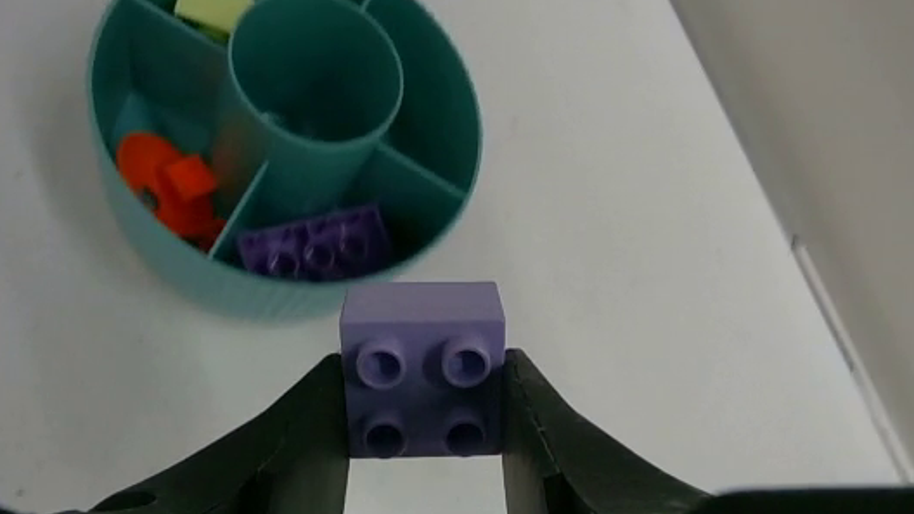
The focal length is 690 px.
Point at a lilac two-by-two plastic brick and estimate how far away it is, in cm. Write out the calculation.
Location: (421, 338)
Edges: (422, 282), (422, 456)
Size in the image = 456 − 282 = 174 px
Real size ≈ 3.4 cm
Distance from the camera = focal length × real size ÷ size in the image = 690 × 3.4 ÷ 174 = 13.5 cm
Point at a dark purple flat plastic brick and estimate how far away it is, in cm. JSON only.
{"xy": [312, 244], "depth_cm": 29.1}
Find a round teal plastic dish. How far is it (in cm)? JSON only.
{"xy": [463, 137], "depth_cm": 29.6}
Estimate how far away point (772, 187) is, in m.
0.51
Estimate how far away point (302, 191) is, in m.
0.26
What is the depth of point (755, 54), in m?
0.50
